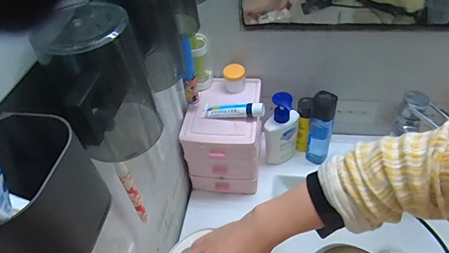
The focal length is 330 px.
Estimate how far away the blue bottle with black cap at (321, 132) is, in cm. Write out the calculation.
Endpoints: (326, 91), (314, 163)
Physical size ≈ 14.3 cm
Size in pixels = √((326 - 314)² + (163 - 91)²) = 73 px
Depth = focal length × physical size / size in pixels = 330 × 14.3 / 73 = 64.6 cm
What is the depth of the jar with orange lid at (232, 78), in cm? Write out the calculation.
Endpoints: (234, 63), (234, 93)
Physical size ≈ 5.8 cm
Size in pixels = 93 - 63 = 30 px
Depth = focal length × physical size / size in pixels = 330 × 5.8 / 30 = 63.8 cm
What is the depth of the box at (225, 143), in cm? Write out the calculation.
Endpoints: (220, 77), (220, 192)
Physical size ≈ 22.6 cm
Size in pixels = 192 - 77 = 115 px
Depth = focal length × physical size / size in pixels = 330 × 22.6 / 115 = 64.9 cm
